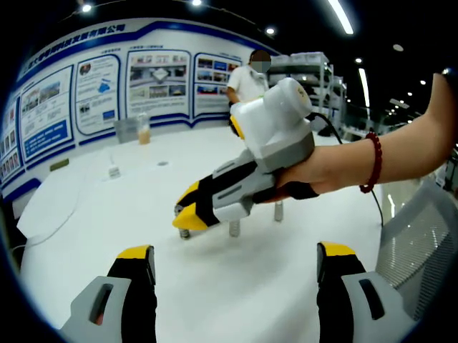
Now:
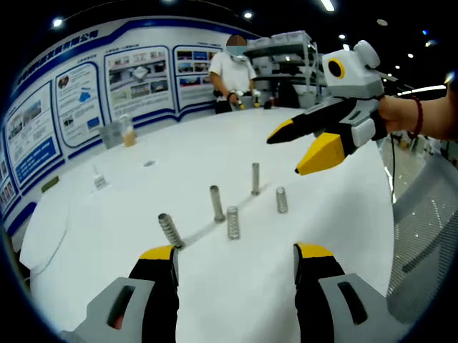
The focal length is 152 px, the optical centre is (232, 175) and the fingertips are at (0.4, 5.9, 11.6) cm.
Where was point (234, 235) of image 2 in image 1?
[234, 233]
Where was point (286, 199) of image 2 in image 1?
[283, 209]
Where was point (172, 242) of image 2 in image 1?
[180, 232]
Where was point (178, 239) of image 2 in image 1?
[185, 230]
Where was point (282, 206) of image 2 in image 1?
[278, 215]
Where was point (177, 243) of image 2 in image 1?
[184, 233]
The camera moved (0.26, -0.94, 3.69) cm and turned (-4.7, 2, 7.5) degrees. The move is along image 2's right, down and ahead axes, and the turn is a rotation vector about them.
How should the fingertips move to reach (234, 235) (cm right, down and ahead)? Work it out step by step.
Match in image 1: (234, 233)
Lens distortion: small
With the camera's turn undone = (234, 233) rotated by (4.7, -2, -7.5) degrees = (235, 219)
Disparity in y = 219 - 235 = -16 px
Pixels from centre = 219 - 175 = 44 px
Depth = (focal length × move down - pixels from centre × move ahead) / disparity = (152 × (-0.94) - 44 × 3.69) / (-16) = (-142.88 - 162.36) / (-16) = -305.24 / (-16) = 19.1 cm
Right of the camera ≈ 0.2 cm
Down from the camera ≈ 8.0 cm
From the fingertips = (right, down, depth) - fingertips = (0.2, 8.0, 19.1) - (0.4, 5.9, 11.6) = (-0.2, 2.1, 7.5) cm
Between the fingers? no
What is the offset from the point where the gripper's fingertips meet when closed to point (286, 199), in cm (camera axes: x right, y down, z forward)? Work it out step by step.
Match in image 1: (283, 209)
Lens distortion: too large to triangulate
Depth by eye ≈ 23.5 cm
Right of the camera ≈ 8.8 cm
Down from the camera ≈ 3.9 cm
From the fingertips = (right, down, depth) - fingertips = (8.8, 3.9, 23.5) - (0.4, 5.9, 11.6) = (8.4, -2.0, 11.9) cm
Between the fingers? no
